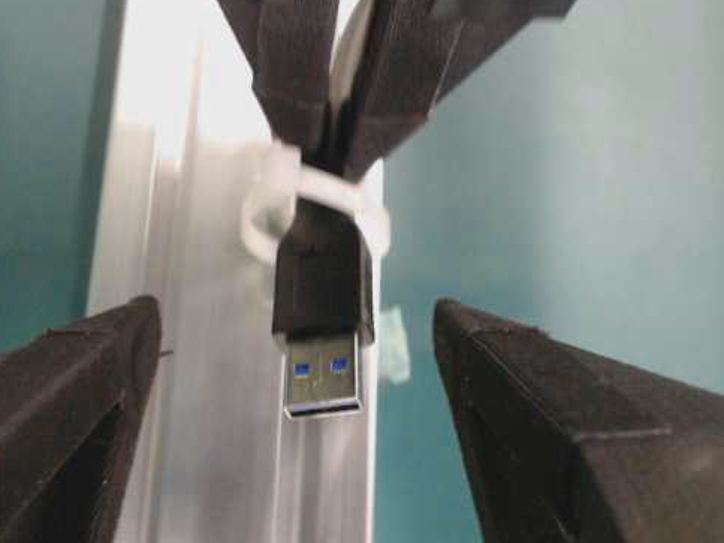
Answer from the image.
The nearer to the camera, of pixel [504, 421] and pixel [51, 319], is pixel [504, 421].
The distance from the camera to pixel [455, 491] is 21 cm.
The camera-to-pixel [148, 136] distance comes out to 21 cm.
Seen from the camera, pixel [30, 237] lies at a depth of 22 cm.
